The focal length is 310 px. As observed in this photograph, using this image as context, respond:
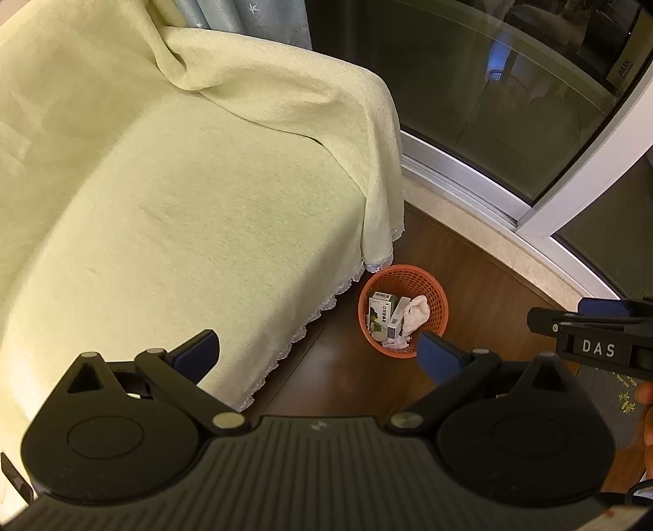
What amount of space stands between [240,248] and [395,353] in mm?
416

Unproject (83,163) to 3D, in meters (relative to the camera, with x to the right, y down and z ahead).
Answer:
(-0.508, -0.202, 0.489)

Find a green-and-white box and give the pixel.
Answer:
(380,312)

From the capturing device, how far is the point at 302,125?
479 millimetres

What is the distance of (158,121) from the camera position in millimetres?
569

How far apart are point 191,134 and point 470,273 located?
80.0 cm

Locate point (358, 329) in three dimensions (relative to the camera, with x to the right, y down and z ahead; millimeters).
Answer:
(99, 185, 779)

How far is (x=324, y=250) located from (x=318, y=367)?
39.8cm

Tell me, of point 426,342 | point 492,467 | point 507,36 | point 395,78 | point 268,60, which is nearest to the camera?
point 492,467

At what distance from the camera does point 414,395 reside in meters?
0.716

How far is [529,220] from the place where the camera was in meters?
0.766

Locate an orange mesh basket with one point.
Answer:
[436, 286]

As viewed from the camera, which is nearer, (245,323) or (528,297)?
(245,323)

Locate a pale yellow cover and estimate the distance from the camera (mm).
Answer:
(163,196), 497 mm

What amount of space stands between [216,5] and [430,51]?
0.493 meters

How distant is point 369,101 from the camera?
0.366 meters

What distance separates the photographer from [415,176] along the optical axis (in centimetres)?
90.5

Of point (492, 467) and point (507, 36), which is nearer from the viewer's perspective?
point (492, 467)

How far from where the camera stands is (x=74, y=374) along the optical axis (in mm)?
64

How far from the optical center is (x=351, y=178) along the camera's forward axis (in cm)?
49.4
